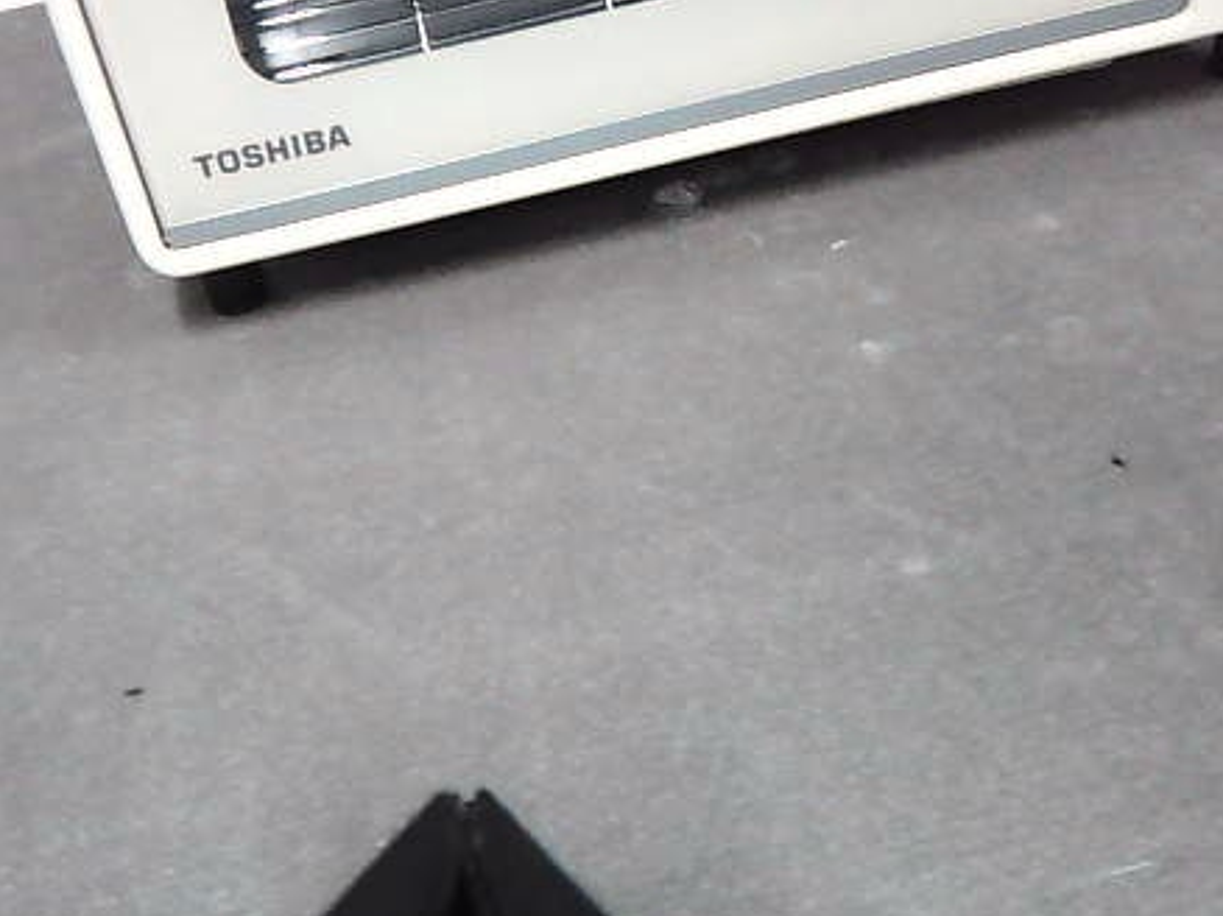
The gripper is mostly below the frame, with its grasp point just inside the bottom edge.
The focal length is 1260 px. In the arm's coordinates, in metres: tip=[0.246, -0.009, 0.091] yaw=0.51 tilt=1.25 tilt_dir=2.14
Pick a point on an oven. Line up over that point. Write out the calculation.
Oven: pixel (665, 46)
Where the gripper would land: below the image
Offset right in the image ≈ 0.052 m
Offset up in the image ≈ 0.283 m
Image right, in the arm's axes = (cos(yaw), sin(yaw)) = (cos(0.51), sin(0.51)) = (0.873, 0.488)
Image up, in the arm's axes = (-sin(yaw), cos(yaw)) = (-0.488, 0.873)
Move = offset right · image right + offset up · image up = 0.052 · (0.873, 0.488) + 0.283 · (-0.488, 0.873) = (-0.093, 0.272) m
Goal = tip + move = (0.246, -0.009) + (-0.093, 0.272) = (0.153, 0.263) m
Distance to move = √((-0.093)² + 0.272²) = 0.287 m
Lined up before the move (within 0.02 m)? 0.287 ≥ 0.02, so no
